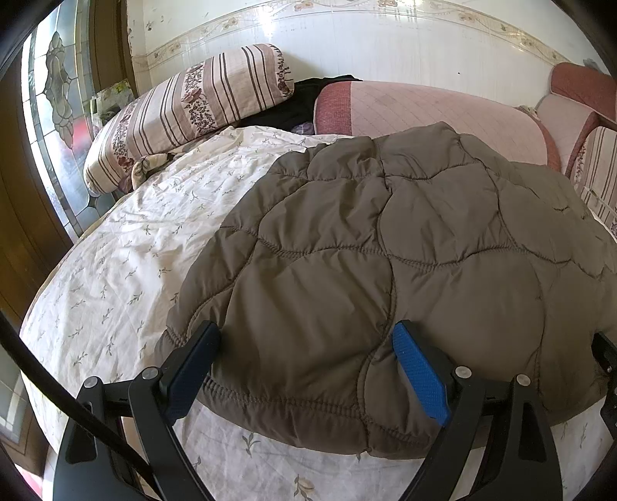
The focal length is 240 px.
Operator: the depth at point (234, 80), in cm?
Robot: 48 cm
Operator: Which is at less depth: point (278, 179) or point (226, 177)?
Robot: Point (278, 179)
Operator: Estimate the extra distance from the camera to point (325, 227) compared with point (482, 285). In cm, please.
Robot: 6 cm
